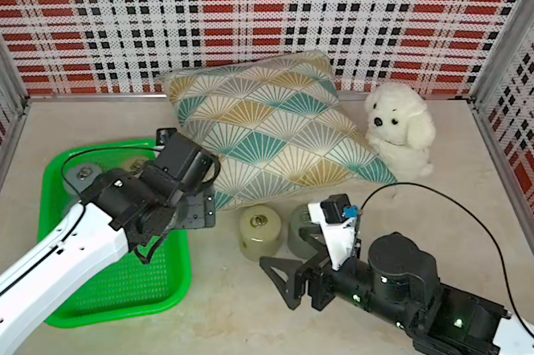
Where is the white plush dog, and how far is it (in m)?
(400, 126), 0.938 m
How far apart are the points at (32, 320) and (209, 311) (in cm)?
48.1
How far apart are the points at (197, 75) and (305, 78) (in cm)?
23.8
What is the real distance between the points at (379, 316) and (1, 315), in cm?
42.7
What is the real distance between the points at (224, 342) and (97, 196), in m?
0.469
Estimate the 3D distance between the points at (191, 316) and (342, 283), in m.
0.364
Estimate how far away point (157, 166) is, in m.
0.584
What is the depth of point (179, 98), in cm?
107.7
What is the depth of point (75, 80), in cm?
126.2
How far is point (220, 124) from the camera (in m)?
0.960
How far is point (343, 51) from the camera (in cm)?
120.3
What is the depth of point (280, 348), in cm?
86.3
